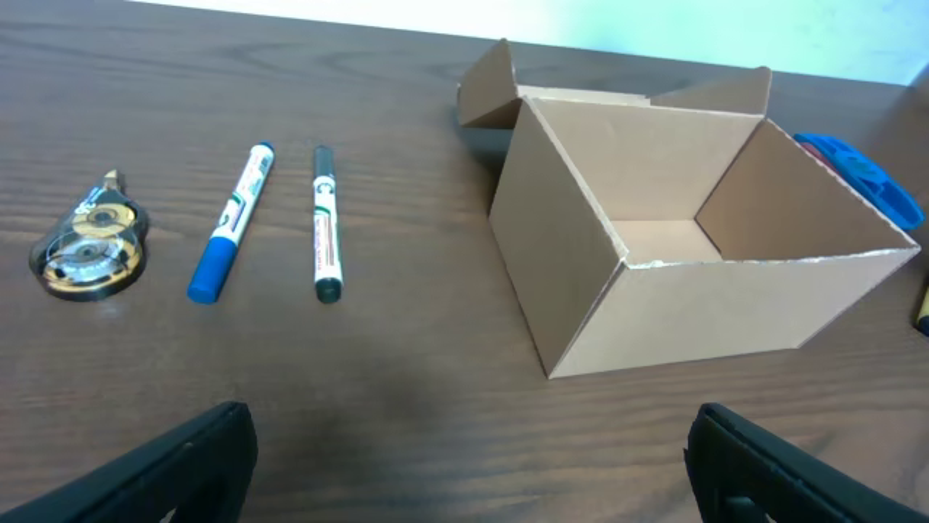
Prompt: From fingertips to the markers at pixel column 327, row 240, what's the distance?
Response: 21.1cm

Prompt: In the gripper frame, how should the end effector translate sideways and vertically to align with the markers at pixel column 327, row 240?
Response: 8.4cm left / 4.0cm down

